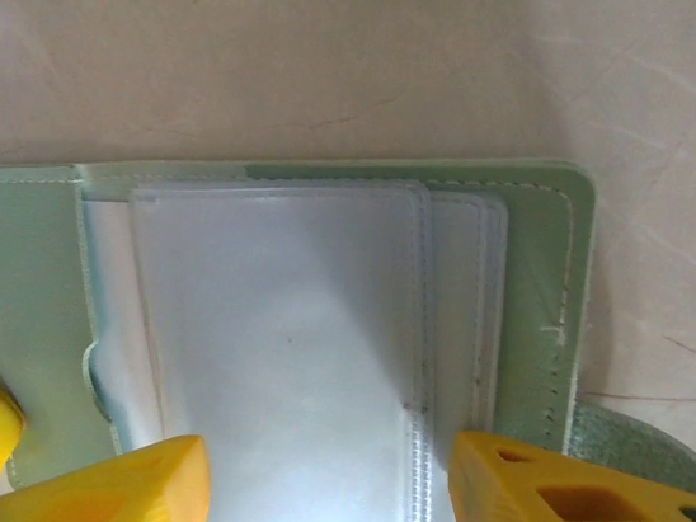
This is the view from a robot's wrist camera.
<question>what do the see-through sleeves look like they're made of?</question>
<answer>they look like clear, flexible plastic.</answer>
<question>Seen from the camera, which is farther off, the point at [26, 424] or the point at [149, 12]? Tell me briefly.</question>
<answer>The point at [26, 424], I'd say.</answer>
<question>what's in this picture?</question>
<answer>an open green wallet-like holder with clear plastic sleeves lies on a pale veined surface, with yellow-orange gripper fingers at the bottom edge.</answer>
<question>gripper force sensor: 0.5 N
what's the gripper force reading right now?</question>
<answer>0.5 N</answer>
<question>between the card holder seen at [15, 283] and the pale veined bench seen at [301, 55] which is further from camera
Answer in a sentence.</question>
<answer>The card holder is farther.</answer>
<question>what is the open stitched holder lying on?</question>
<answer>a pale, veined surface</answer>
